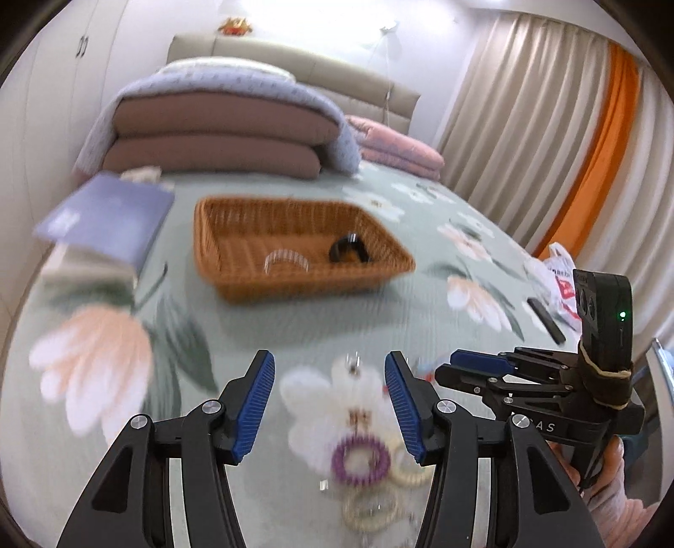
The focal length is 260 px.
From where the picture was taken, the surface at (527,400) is about 5.2 inches away.
The distance from the camera to the surface at (392,72) exceeds that to the surface at (177,428) by 58.1 inches.
Taking depth into account, the surface at (527,400) and the surface at (208,121) are 29.2 inches apart.
The estimated depth of the surface at (208,121) from the camera is 19.0 inches.
The surface at (246,78) has a depth from the camera of 18.3 inches.
